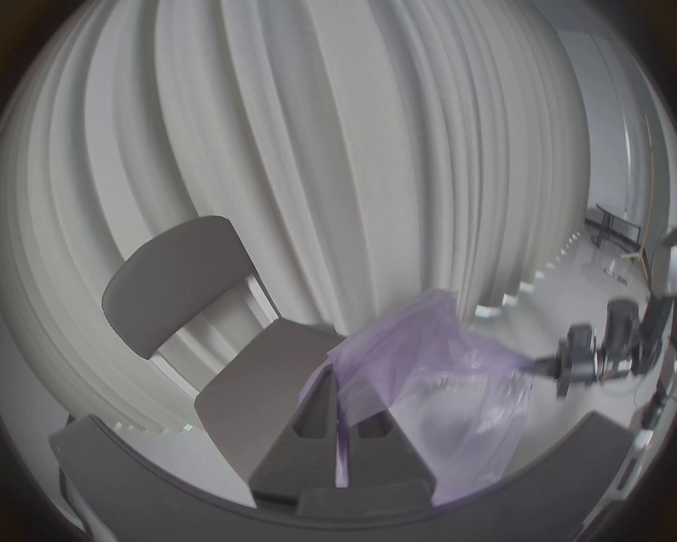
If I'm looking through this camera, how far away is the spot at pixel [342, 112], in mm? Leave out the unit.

320

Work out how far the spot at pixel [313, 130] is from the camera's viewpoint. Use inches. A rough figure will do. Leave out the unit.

11

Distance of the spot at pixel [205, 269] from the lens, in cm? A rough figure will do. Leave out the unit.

39

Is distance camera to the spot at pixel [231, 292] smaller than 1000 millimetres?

yes

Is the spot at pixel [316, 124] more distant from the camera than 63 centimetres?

no

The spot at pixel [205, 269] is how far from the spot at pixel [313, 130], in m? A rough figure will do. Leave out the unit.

0.40

